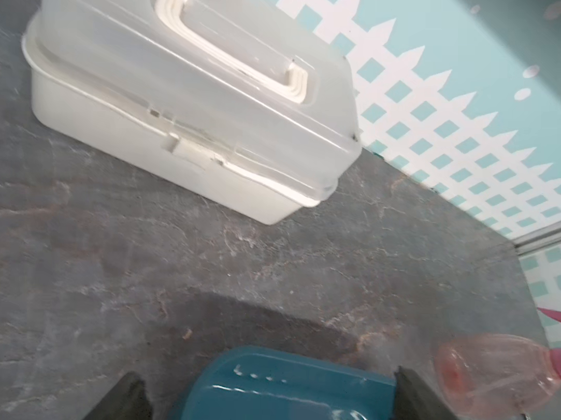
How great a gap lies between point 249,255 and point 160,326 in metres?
0.110

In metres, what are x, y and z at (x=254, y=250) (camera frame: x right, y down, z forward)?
(-0.027, 0.037, 0.353)

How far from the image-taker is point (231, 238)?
1.122 feet

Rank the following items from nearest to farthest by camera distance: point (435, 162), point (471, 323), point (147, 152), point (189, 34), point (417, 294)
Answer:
point (189, 34) → point (147, 152) → point (417, 294) → point (471, 323) → point (435, 162)

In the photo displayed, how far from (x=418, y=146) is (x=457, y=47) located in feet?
0.585

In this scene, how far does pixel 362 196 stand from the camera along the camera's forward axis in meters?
0.513

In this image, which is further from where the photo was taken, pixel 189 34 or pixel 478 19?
pixel 478 19

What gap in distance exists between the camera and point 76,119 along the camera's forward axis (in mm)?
261

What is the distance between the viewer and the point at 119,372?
0.239 meters

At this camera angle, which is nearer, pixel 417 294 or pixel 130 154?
pixel 130 154

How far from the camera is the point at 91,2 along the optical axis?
0.198m

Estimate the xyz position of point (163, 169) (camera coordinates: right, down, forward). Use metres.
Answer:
(-0.105, -0.034, 0.306)

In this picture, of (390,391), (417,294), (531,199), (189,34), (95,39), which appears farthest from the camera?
(531,199)

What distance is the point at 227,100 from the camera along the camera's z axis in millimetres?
246

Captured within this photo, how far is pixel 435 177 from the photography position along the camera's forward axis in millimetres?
688

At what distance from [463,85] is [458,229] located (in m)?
0.253

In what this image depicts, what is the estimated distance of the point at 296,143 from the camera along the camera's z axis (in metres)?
0.276

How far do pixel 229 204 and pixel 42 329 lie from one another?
0.180m

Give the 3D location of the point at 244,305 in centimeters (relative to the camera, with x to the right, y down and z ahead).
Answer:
(-3.4, 8.1, 32.0)

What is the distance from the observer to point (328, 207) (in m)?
0.456

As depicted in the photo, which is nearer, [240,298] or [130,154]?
[130,154]

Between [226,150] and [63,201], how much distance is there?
0.132m

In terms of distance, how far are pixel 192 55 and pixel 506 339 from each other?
438 mm
